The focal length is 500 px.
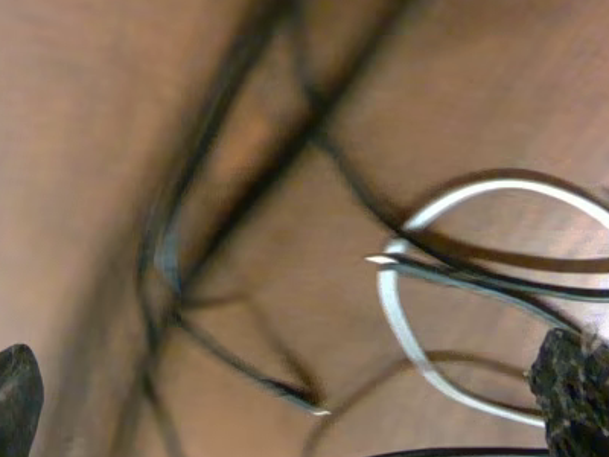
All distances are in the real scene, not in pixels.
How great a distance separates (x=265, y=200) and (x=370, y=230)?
0.168 ft

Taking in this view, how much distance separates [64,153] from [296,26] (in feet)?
0.533

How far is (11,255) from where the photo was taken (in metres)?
0.332

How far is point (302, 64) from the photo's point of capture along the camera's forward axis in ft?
0.662

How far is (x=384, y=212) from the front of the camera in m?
0.207

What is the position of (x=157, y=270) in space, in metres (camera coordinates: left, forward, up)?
(0.083, 0.274, -0.023)

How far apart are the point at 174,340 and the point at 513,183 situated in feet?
0.658

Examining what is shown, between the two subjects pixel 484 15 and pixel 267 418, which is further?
pixel 267 418

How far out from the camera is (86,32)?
244 millimetres

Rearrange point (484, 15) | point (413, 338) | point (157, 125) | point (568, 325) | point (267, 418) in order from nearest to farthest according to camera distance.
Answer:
point (484, 15)
point (568, 325)
point (413, 338)
point (157, 125)
point (267, 418)

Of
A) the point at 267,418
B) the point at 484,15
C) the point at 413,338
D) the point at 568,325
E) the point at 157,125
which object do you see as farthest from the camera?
the point at 267,418

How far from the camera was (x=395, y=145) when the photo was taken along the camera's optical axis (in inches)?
7.74

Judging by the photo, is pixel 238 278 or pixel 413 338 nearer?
pixel 413 338

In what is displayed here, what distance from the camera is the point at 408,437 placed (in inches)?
9.33

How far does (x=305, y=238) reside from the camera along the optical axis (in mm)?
227

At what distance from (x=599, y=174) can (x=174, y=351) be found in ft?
0.754

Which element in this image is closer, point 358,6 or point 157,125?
point 358,6

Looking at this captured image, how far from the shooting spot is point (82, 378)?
1.110ft

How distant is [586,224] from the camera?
0.581 ft

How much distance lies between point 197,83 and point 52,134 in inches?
4.36

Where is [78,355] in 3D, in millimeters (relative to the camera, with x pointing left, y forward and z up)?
(156, 333, -87)

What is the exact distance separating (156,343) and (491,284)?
7.62 inches

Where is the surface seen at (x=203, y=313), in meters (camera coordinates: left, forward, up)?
(0.056, 0.270, -0.046)
